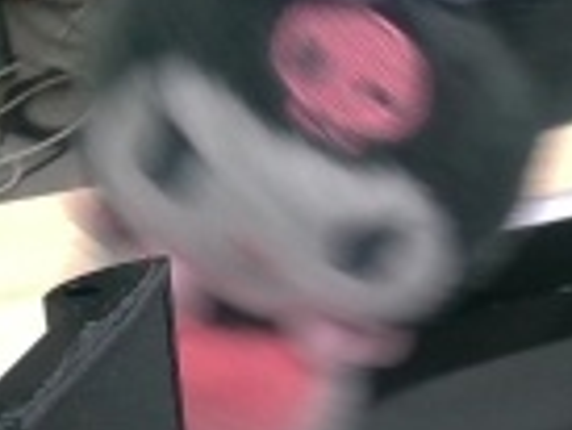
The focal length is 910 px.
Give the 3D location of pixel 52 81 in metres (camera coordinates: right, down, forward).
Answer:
(-0.369, -0.211, 1.559)

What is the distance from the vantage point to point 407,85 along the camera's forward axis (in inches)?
5.63

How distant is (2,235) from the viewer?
321 millimetres

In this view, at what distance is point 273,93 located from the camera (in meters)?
0.146

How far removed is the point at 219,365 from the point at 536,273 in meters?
0.140

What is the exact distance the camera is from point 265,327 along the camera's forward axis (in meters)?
0.156

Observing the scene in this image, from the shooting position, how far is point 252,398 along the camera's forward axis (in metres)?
0.152

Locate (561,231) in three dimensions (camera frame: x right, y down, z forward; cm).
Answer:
(8.1, 0.5, 25.9)

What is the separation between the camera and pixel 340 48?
0.144m

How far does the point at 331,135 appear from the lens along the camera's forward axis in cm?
14.5

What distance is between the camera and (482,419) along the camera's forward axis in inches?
9.50

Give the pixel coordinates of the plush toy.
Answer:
(365, 148)
